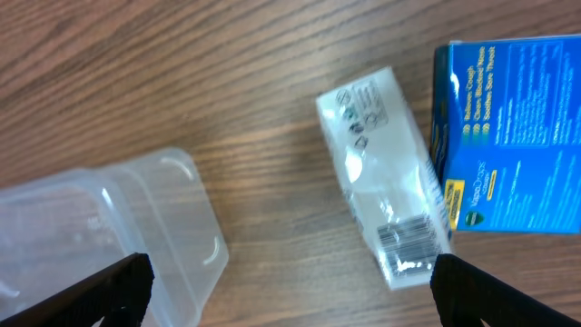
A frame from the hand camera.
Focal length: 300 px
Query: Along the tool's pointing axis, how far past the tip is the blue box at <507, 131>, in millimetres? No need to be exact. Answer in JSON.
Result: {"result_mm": 82}
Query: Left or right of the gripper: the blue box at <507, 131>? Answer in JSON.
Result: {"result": "right"}
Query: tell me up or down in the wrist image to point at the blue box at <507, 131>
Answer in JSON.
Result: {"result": "up"}
